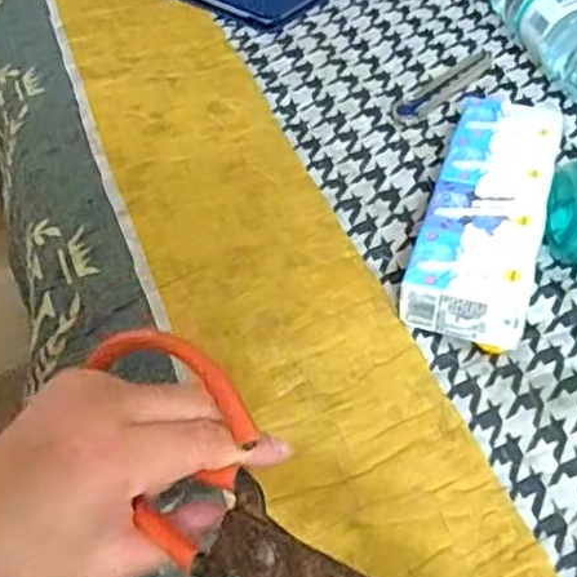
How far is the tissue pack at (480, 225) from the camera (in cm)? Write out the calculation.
Edges: (519, 104), (455, 340)
Physical size ~ 16.9 cm
Apparent size = sqrt((519 - 455)**2 + (340 - 104)**2) = 245 px
Focal length ~ 750 px
Depth = focal length * physical size / apparent size = 750 * 16.9 / 245 = 51.7 cm
